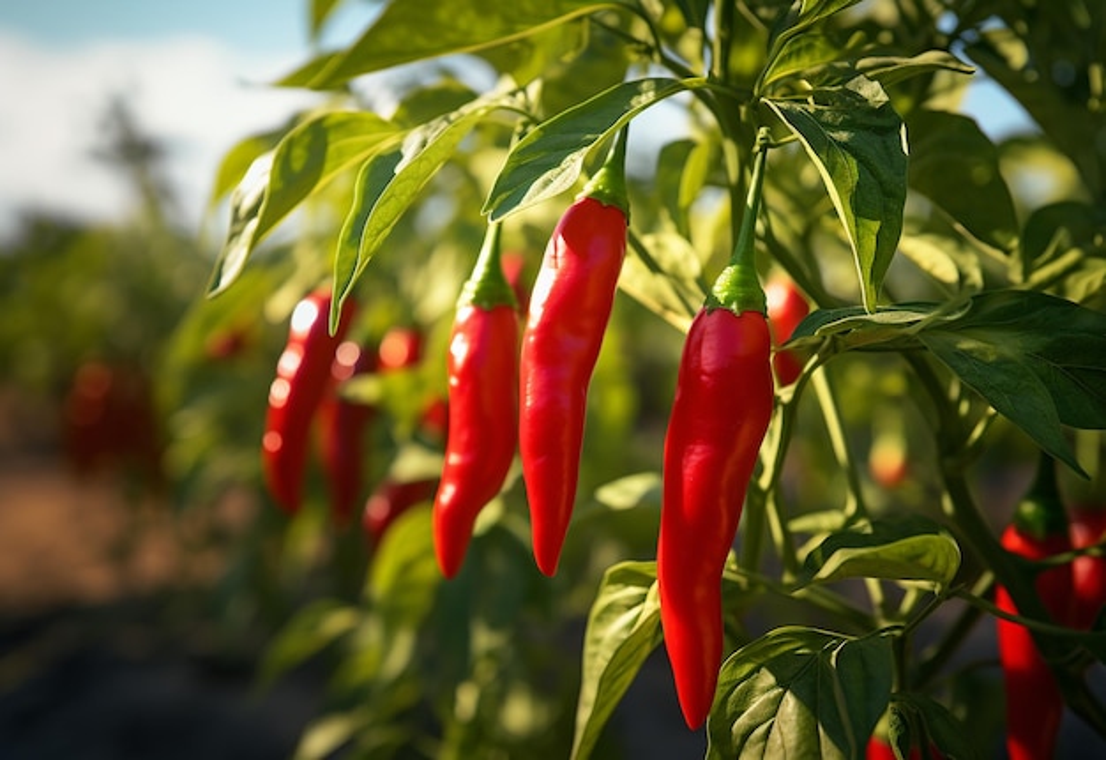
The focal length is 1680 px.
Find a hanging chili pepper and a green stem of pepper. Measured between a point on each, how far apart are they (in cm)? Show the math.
Hanging chili pepper: pixel (711, 460), depth ~ 42.1 cm
Green stem of pepper: pixel (744, 260), depth ~ 42.1 cm
Offset across the image ~ 5.1 cm
Depth offset = 42.1 - 42.1 = 0.0 cm
Straight-line distance = sqrt(offset across the image**2 + depth offset**2) = sqrt(5.1**2 + 0.0**2) = 5.1 cm
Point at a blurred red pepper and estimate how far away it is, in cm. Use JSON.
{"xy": [299, 396], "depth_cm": 65.1}
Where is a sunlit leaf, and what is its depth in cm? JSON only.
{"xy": [396, 191], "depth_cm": 40.9}
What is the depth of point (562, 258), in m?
0.44
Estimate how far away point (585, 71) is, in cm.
50.6
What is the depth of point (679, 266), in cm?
48.8
